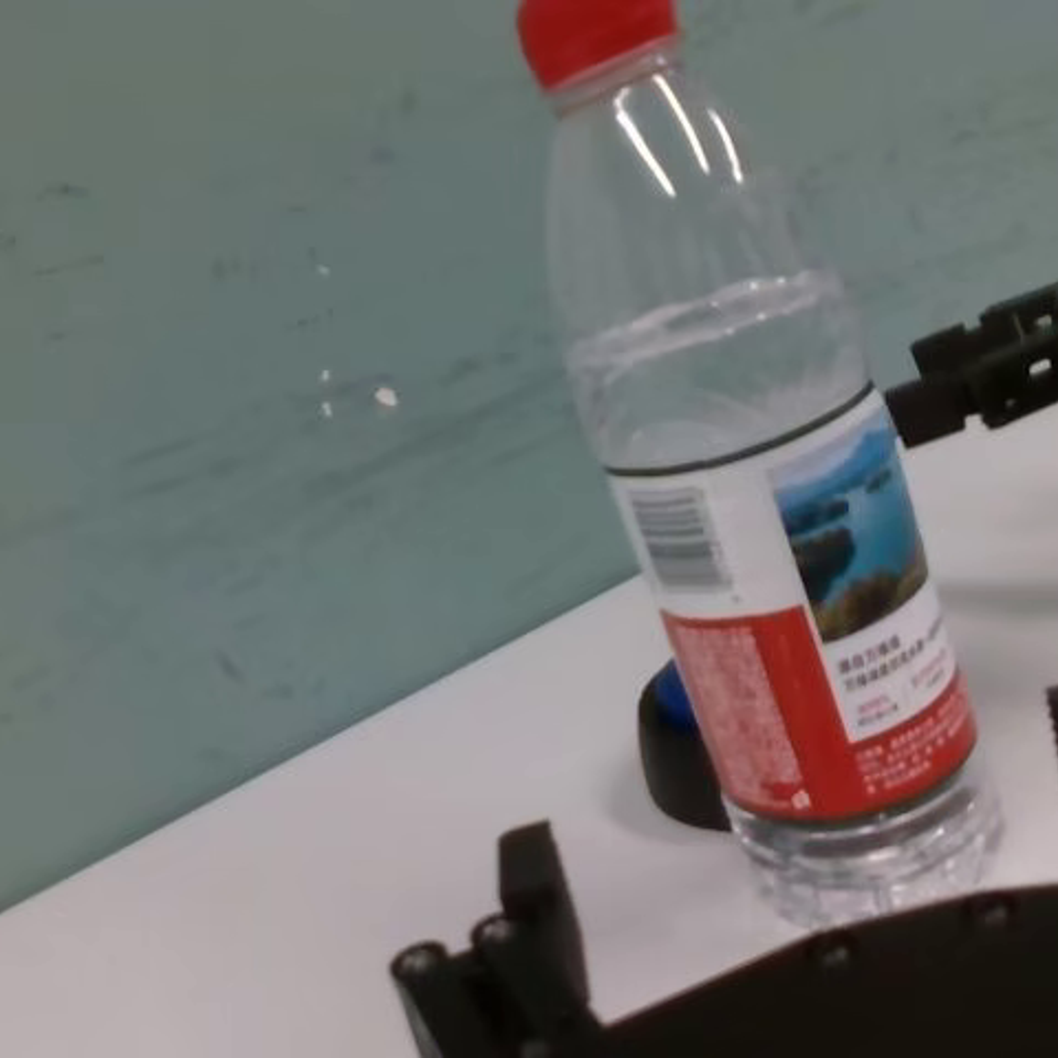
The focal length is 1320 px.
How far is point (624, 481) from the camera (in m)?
0.30
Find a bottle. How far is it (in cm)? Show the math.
Location: (735, 417)
Opposite edges: (612, 493), (877, 396)
Size in pixels = √((877 − 612)² + (493 − 396)²) = 282 px
Real size ≈ 6.1 cm
Distance = focal length × real size ÷ size in pixels = 1320 × 6.1 ÷ 282 = 28.6 cm
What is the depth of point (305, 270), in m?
0.54
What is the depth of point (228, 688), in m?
0.55
